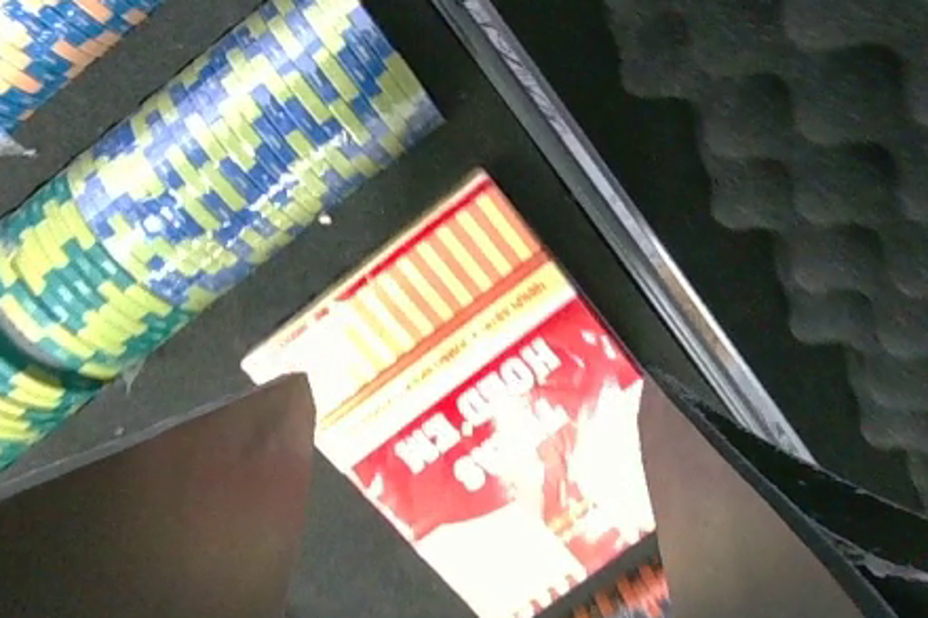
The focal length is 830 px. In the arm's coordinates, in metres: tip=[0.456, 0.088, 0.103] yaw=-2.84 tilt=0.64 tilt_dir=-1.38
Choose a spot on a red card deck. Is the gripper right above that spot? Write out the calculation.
Red card deck: at (513, 467)
Spot straight below the gripper: (463, 348)
Offset right in the picture: about 0.011 m
Offset up in the picture: about -0.029 m
Picture right, in the arm's axes = (cos(yaw), sin(yaw)) = (cos(-2.84), sin(-2.84)) = (-0.955, -0.297)
Picture up, in the arm's axes = (-sin(yaw), cos(yaw)) = (0.297, -0.955)
Move = offset right * picture right + offset up * picture up = 0.011 * (-0.955, -0.297) + (-0.029) * (0.297, -0.955) = (-0.019, 0.024) m
Target = tip + move = (0.456, 0.088) + (-0.019, 0.024) = (0.437, 0.112) m
Distance to move = sqrt((-0.019)^2 + 0.024^2) = 0.031 m
Lined up (within 0.02 m)? 0.031 >= 0.02, so no
